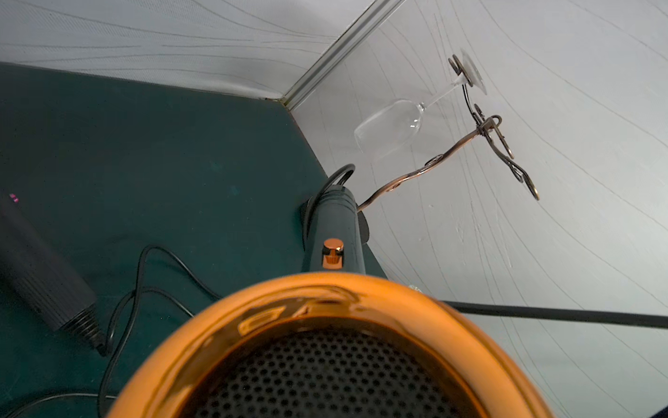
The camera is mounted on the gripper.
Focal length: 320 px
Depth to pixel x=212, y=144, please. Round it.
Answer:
That's 48 cm.
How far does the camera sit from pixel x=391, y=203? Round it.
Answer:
About 76 cm.
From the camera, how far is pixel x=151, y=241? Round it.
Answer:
Roughly 34 cm.
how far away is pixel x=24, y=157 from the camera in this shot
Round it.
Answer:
Pixel x=24, y=157 sits about 28 cm away.
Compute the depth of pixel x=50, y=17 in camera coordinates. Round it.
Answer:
About 31 cm from the camera.
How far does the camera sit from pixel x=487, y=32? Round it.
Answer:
62 cm from the camera.
